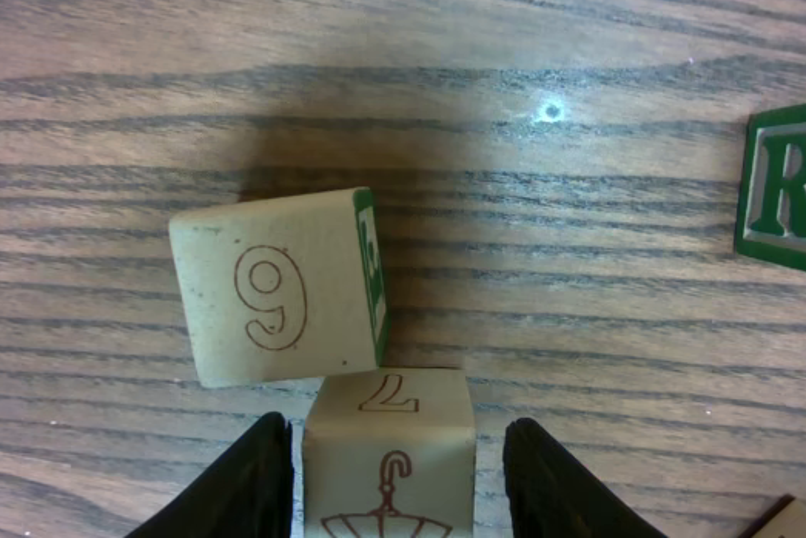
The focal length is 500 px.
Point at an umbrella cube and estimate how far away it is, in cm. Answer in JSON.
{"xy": [390, 421], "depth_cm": 8.6}
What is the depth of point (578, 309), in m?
0.113
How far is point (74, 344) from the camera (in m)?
0.119
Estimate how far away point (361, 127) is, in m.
0.108
